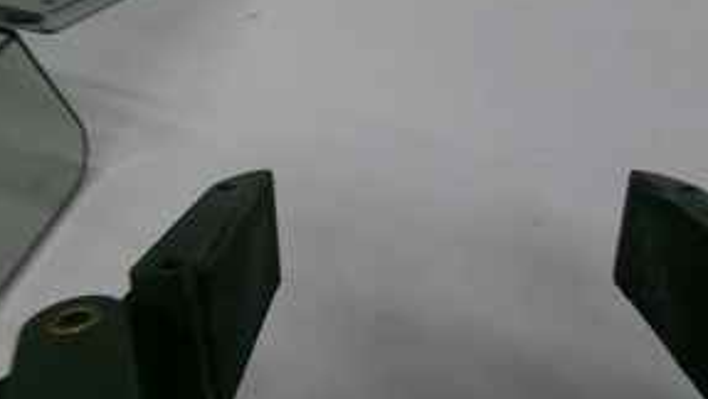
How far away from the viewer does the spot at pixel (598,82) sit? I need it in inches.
6.4 inches.
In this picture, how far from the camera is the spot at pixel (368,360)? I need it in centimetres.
12.4 centimetres.
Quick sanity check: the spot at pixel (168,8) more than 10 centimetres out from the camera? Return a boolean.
True
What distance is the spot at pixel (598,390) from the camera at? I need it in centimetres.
11.5 centimetres.
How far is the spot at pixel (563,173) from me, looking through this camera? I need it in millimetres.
146 millimetres.
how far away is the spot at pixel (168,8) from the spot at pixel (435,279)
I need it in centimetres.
13.7 centimetres.
